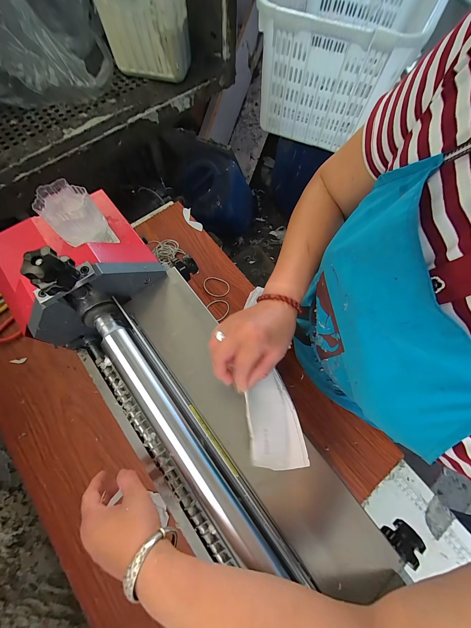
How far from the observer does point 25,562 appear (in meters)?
0.481

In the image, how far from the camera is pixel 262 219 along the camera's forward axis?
1.538 m

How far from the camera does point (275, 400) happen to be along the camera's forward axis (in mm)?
327

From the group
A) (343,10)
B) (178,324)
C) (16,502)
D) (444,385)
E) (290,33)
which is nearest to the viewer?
(444,385)

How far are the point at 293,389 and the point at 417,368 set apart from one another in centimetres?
36.9

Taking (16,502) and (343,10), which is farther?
(343,10)

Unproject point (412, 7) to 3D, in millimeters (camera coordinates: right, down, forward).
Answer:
(749, -1296, 1039)

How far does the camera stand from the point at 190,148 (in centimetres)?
105.2

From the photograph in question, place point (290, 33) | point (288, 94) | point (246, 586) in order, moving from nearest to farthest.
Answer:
point (246, 586) → point (290, 33) → point (288, 94)

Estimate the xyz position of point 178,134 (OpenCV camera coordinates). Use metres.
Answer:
(-0.247, -0.777, 1.066)

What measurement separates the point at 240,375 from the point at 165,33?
31.88 inches

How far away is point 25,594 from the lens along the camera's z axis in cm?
44.8

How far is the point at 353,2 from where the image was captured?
115.3 cm

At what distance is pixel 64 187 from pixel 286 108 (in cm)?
88.1

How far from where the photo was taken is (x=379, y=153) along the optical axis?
0.259 metres

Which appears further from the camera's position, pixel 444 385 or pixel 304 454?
pixel 304 454

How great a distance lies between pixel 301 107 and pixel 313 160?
0.261 metres

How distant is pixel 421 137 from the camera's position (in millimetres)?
205

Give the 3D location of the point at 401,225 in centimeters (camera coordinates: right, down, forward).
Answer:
(12.2, -6.5, 18.1)

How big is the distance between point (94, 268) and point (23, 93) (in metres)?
0.711

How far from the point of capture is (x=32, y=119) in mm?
654

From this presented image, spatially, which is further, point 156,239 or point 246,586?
point 156,239

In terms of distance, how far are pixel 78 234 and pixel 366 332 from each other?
1.418ft
